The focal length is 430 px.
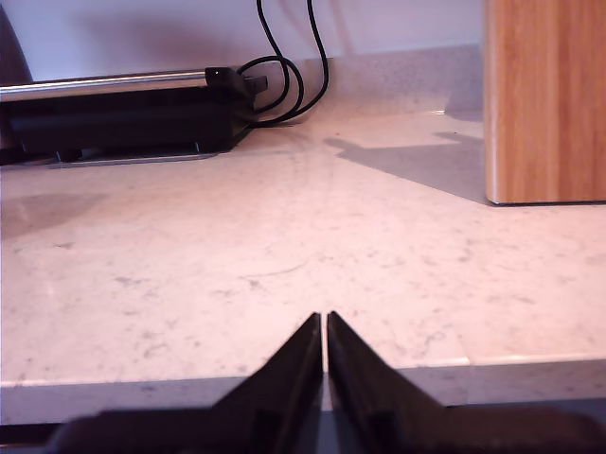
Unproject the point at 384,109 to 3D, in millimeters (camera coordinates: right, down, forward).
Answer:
(120, -215, 728)

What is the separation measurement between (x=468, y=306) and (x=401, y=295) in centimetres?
2.7

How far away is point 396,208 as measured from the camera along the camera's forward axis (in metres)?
0.282

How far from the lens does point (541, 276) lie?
18.3 centimetres

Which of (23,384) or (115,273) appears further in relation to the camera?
(115,273)

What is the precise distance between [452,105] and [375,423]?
28.79 inches

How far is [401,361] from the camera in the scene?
0.485 feet

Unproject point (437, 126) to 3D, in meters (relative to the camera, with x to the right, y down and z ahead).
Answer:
(0.148, -0.132, 0.515)

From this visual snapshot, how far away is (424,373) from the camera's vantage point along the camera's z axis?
0.147 m

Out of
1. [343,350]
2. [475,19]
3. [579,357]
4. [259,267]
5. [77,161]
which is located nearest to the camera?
[343,350]

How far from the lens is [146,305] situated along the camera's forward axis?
203 mm

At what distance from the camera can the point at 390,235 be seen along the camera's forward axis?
24.5 cm

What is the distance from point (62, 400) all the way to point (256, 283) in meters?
0.091

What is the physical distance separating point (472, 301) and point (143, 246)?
20.0 cm

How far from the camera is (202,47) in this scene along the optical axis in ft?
2.364

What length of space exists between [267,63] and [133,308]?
603 mm

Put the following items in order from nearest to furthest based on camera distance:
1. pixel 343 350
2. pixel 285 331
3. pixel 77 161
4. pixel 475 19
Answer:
pixel 343 350 < pixel 285 331 < pixel 77 161 < pixel 475 19

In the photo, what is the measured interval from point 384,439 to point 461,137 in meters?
0.424

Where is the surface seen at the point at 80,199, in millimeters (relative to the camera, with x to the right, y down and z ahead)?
(-215, -34, 397)

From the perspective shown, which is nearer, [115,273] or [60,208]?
[115,273]

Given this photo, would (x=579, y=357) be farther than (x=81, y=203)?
No

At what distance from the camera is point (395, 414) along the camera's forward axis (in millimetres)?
58

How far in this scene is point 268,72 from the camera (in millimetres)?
718
